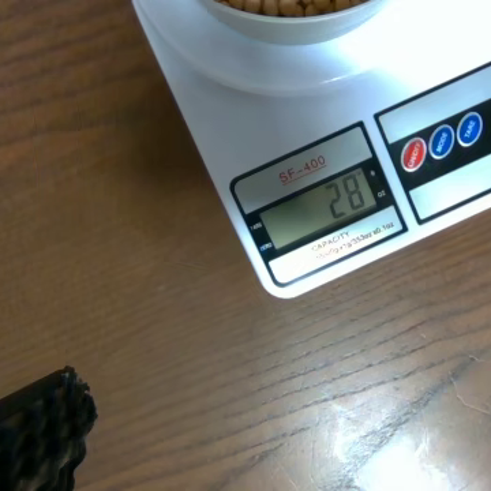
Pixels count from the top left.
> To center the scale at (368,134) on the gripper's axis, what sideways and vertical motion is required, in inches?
Right by 1.3 in / up by 1.1 in
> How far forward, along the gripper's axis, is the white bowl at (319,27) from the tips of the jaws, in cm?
About 9.7 cm
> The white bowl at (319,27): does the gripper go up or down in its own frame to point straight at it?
Up
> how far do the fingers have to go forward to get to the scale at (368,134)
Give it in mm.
About 135 mm
